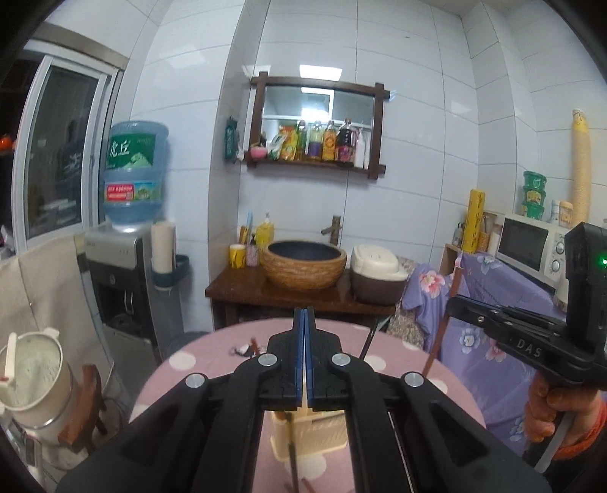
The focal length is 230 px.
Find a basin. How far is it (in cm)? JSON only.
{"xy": [303, 265], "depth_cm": 88.9}
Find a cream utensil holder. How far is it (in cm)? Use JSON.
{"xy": [307, 435], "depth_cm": 26.0}
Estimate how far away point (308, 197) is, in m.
1.243
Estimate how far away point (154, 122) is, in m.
0.610
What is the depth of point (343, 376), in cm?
7.3
